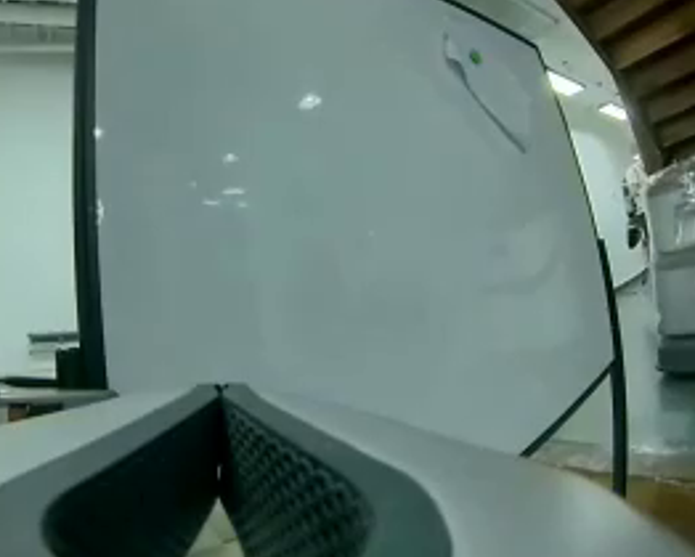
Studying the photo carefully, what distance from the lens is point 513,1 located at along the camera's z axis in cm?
209.2

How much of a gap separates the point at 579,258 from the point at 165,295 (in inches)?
36.39

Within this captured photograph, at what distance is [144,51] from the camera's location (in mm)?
333

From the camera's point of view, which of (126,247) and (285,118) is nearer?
(126,247)

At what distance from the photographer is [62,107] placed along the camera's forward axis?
1.491 m

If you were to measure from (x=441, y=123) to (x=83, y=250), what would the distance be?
0.570 meters

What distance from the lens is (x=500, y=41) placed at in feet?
2.856

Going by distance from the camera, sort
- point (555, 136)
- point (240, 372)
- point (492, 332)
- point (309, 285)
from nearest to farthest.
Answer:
point (240, 372) < point (309, 285) < point (492, 332) < point (555, 136)

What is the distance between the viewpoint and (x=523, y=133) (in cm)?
84.3

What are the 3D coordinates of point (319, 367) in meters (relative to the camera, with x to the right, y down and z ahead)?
(-0.027, 0.094, 0.435)

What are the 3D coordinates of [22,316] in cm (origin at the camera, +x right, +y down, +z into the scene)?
(-139.9, 24.1, 141.4)

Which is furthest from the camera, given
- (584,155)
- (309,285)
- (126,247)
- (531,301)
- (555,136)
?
(584,155)

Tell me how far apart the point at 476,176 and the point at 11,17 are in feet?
6.339

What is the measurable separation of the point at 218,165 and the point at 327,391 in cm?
26.4

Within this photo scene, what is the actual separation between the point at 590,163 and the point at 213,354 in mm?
4037

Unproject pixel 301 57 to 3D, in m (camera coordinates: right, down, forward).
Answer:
(-0.048, -0.283, 0.467)

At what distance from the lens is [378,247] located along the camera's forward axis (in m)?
0.510

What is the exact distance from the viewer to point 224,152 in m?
0.384

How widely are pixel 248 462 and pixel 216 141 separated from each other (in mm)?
354

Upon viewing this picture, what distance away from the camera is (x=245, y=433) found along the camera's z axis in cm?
9.9

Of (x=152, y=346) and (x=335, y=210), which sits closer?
(x=152, y=346)

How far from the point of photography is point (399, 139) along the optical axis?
56.6 cm

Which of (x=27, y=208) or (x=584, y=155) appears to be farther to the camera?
(x=584, y=155)
